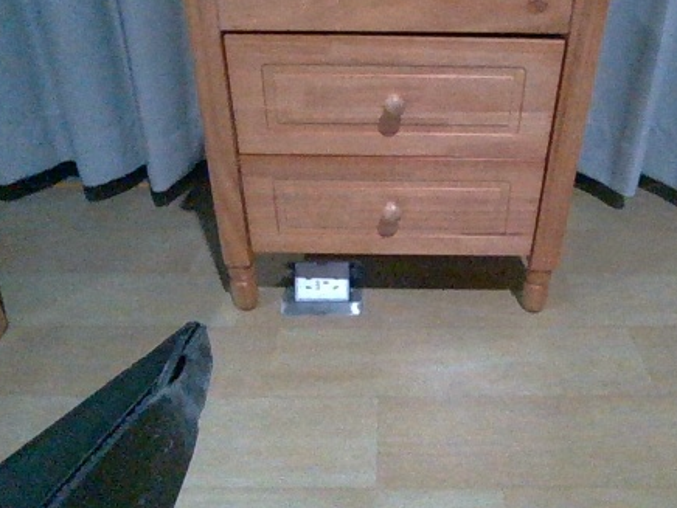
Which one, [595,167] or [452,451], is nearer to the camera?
[452,451]

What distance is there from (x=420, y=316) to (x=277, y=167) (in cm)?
30.9

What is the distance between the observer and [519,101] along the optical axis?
0.676m

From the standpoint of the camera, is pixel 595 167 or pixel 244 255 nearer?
pixel 244 255

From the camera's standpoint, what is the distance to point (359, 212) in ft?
2.533

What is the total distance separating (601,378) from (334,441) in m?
0.354

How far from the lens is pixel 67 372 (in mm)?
832

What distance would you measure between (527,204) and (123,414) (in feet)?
2.368

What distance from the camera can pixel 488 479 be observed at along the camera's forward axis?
2.194 ft

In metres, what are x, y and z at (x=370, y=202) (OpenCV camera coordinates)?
(0.040, -0.064, 0.765)

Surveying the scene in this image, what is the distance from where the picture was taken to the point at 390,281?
3.146ft

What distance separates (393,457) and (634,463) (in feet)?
0.884

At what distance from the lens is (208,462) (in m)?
0.708

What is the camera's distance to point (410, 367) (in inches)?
32.23

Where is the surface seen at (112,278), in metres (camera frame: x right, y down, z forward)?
(-0.343, 0.037, 0.987)

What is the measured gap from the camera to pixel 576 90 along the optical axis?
65.5 centimetres

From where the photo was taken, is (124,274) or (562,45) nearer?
(562,45)

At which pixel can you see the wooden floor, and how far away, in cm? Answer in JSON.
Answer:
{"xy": [447, 462], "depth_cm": 68.9}
